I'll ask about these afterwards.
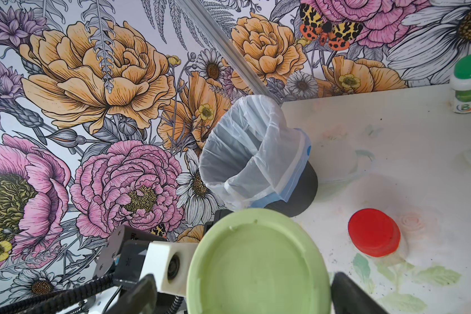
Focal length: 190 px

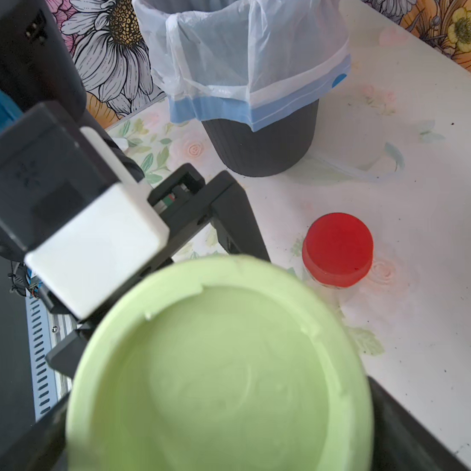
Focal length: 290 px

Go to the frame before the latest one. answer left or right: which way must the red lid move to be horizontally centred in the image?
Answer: Left
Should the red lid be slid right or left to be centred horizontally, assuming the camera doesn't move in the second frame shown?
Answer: Left
